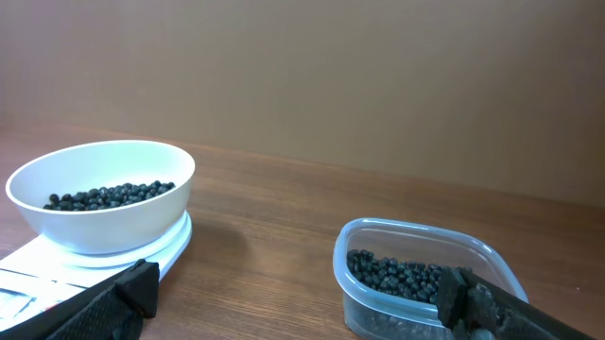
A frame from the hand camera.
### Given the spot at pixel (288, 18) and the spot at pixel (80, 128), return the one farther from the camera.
the spot at pixel (80, 128)

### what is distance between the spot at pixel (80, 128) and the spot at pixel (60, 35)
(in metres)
0.194m

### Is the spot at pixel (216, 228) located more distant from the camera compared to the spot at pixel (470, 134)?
nope

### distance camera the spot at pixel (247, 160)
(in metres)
0.616m

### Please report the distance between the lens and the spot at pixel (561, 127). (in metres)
0.526m

